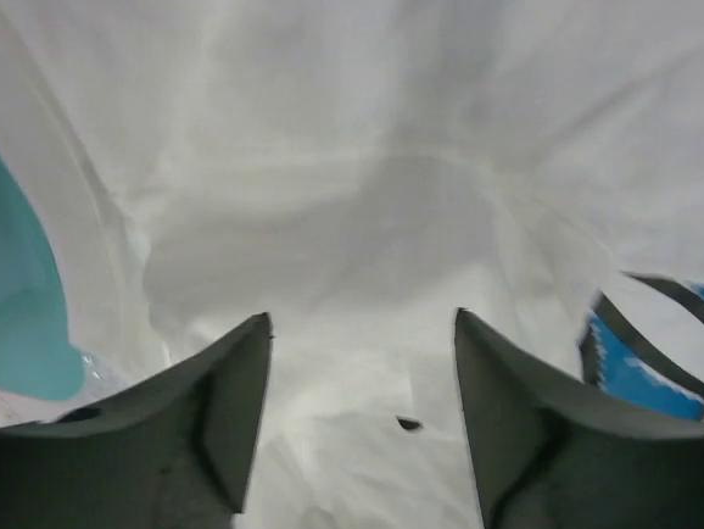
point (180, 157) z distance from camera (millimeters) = 229
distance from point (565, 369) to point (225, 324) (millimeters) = 179
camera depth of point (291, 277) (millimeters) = 243
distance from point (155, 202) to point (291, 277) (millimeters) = 78
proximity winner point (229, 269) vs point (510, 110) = point (510, 110)
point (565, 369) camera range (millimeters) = 228
